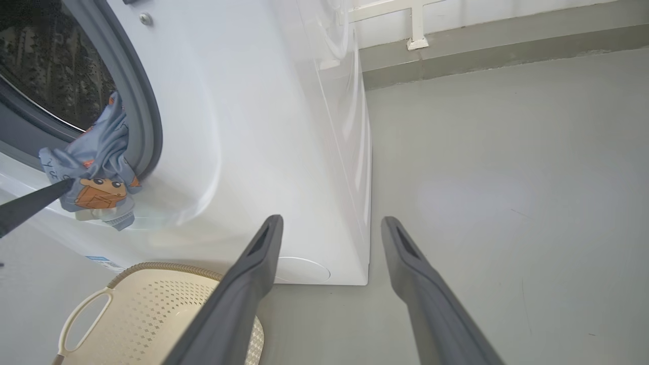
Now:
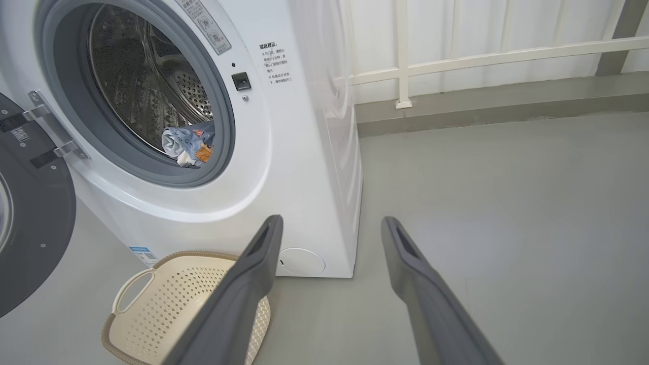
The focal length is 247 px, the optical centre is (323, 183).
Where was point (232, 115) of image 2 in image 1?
[135, 57]
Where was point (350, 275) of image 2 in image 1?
[364, 281]
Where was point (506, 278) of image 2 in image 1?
[580, 278]
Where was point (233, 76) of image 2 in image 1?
out of view
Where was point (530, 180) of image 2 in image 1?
[593, 134]
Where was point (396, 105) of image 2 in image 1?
[409, 46]
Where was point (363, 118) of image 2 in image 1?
[369, 65]
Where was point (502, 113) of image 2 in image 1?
[545, 48]
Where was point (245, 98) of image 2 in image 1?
[146, 20]
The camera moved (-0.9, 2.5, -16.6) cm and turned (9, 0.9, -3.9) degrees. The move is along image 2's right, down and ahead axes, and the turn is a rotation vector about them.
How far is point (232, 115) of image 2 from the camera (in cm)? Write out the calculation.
Match in image 1: (135, 57)
Lens distortion: too large to triangulate
Depth ≈ 37.1 cm
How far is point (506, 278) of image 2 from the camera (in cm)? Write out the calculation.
Match in image 1: (580, 278)
Lens distortion: too large to triangulate
Depth ≈ 48.4 cm
